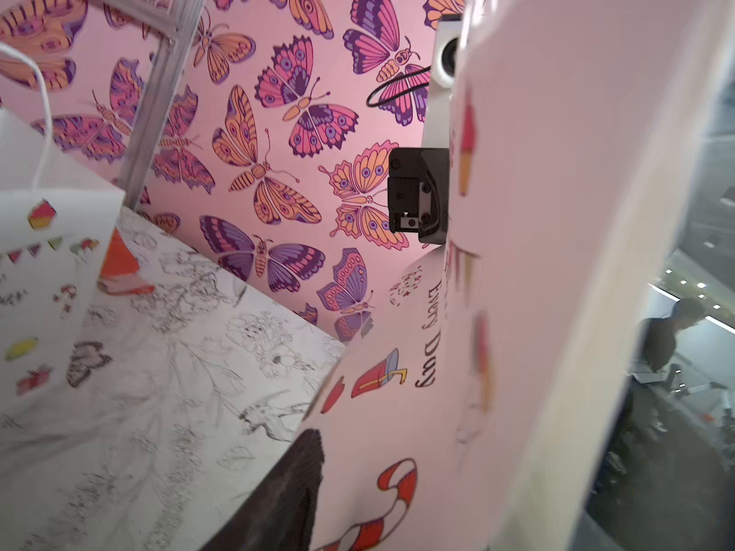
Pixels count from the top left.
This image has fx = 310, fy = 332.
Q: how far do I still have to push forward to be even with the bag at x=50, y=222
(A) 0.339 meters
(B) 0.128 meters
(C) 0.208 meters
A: C
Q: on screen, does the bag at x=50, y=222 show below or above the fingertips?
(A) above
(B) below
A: A
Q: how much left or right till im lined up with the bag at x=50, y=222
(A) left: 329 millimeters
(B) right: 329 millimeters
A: A
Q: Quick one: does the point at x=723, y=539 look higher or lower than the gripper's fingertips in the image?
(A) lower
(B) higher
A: A
